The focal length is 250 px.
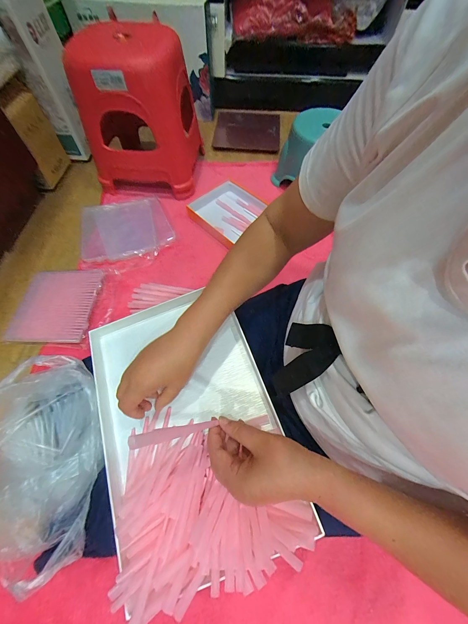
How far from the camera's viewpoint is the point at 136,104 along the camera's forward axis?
2.117 ft

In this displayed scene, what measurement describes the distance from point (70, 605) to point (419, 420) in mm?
599

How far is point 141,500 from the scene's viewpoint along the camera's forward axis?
330 millimetres

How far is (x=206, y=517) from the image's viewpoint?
1.013 feet

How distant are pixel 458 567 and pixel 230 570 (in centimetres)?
21.7

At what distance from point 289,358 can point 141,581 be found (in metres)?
0.32

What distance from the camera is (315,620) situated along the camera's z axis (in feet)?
1.31

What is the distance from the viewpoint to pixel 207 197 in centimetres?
81.4

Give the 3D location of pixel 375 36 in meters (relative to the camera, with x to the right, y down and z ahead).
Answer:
(0.536, -1.046, 0.951)

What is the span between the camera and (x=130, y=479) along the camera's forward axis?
0.35 metres

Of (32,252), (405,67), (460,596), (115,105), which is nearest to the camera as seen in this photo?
(405,67)

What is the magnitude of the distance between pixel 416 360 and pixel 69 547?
46.9 cm

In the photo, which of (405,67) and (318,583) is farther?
(318,583)

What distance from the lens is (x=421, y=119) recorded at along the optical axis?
0.17 meters

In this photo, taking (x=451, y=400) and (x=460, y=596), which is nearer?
(x=451, y=400)

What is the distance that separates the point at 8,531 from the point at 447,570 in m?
0.48

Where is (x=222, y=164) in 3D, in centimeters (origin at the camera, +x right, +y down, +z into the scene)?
(-4.1, -54.3, 92.3)

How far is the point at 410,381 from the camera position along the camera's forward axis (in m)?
0.18

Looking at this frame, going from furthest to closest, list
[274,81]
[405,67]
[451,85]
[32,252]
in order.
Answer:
[274,81] > [32,252] > [405,67] > [451,85]

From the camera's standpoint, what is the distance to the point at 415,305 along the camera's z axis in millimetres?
177

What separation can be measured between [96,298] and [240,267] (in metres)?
0.45

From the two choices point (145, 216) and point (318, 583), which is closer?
point (318, 583)

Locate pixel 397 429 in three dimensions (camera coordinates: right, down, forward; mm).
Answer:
(127, 92, 195)
